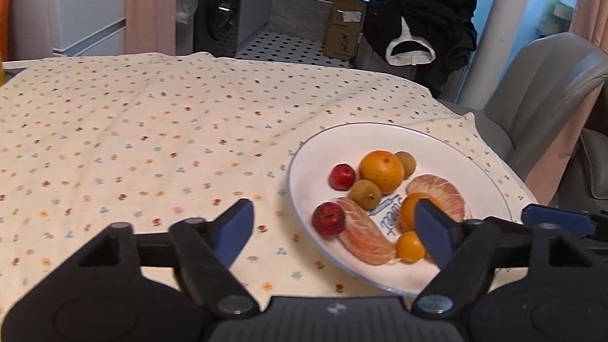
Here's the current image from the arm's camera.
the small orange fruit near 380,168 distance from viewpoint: 309 mm
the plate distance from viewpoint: 345 mm
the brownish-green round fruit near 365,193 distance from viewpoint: 293 mm
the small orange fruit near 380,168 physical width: 43 mm
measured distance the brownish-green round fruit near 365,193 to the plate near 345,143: 69 mm
